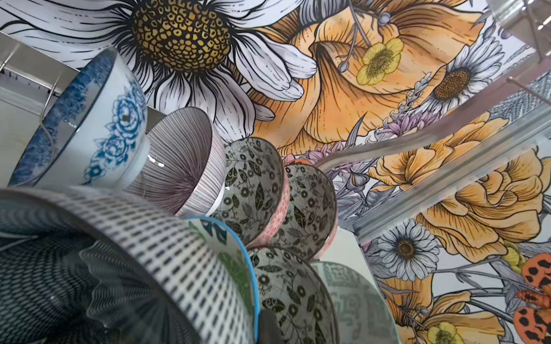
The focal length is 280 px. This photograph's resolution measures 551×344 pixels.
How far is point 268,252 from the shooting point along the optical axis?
0.232 m

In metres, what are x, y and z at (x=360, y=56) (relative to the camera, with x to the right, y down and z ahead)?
(0.107, -0.140, 0.372)

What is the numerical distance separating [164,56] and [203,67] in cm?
4.6

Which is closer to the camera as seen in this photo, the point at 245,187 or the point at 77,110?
the point at 77,110

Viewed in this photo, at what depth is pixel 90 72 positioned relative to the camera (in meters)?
0.210

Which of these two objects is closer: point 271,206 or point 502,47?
point 271,206

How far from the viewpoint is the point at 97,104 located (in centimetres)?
14.6

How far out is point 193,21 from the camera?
0.285m

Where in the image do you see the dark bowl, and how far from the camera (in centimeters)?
(62, 292), 10.4 centimeters

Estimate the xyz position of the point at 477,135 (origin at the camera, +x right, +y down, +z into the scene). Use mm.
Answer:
(373, -64, 564)

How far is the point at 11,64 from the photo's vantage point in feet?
0.706

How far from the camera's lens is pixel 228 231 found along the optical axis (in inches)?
6.45

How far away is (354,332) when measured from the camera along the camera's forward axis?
266mm

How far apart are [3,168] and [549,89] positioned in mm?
755

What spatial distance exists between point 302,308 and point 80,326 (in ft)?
0.554

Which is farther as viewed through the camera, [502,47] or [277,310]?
[502,47]

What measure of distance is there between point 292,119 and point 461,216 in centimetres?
41.5

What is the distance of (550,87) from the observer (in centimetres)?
51.3
